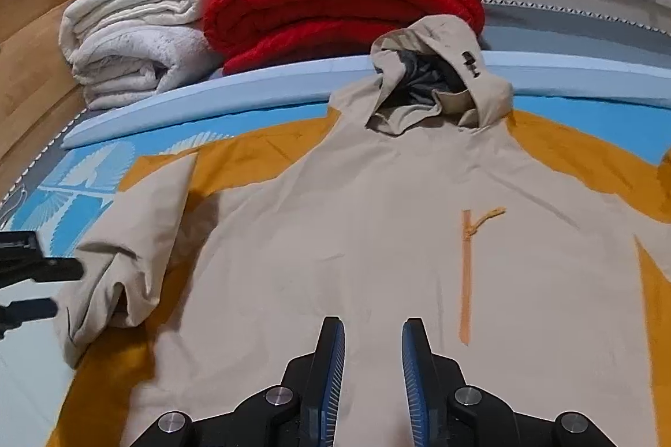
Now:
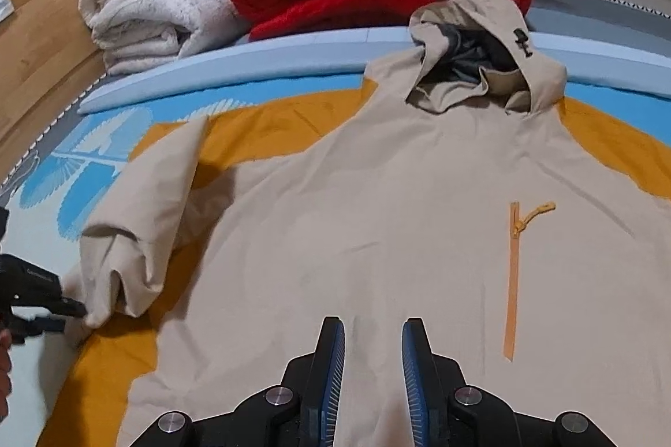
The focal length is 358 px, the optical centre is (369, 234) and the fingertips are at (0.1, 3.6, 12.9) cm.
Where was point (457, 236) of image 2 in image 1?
[415, 243]
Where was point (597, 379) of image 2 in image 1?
[553, 359]
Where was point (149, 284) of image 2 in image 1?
[148, 297]
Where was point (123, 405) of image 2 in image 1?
[125, 412]
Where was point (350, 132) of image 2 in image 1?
[317, 157]
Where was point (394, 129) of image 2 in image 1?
[357, 152]
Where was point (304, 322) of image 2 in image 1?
[283, 326]
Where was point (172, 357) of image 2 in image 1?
[168, 364]
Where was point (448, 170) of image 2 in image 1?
[406, 185]
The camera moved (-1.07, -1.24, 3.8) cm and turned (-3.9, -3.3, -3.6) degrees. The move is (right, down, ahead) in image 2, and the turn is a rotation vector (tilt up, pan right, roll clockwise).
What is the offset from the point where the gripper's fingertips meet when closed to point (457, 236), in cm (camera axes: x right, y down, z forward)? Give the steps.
Same point in image 1: (415, 243)
Lens distortion: too large to triangulate
Depth ≈ 27.5 cm
Right of the camera = (x − centre x) × depth ÷ focal length = (457 − 369) × 27.5 ÷ 358 = 6.8 cm
Down from the camera = (y − centre y) × depth ÷ focal length = (236 − 234) × 27.5 ÷ 358 = 0.2 cm
From the fingertips = (right, down, depth) − fingertips = (6.8, 0.2, 27.5) − (0.1, 3.6, 12.9) = (6.7, -3.4, 14.6) cm
Would closing now pinch that exact spot? no
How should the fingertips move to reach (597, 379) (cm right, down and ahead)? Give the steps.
Same point in image 1: (553, 359)
Lens distortion: too large to triangulate
Depth ≈ 18.6 cm
Right of the camera ≈ 15.1 cm
Down from the camera ≈ 9.6 cm
From the fingertips = (right, down, depth) − fingertips = (15.1, 9.6, 18.6) − (0.1, 3.6, 12.9) = (15.0, 6.0, 5.7) cm
Would closing now pinch that exact spot? no
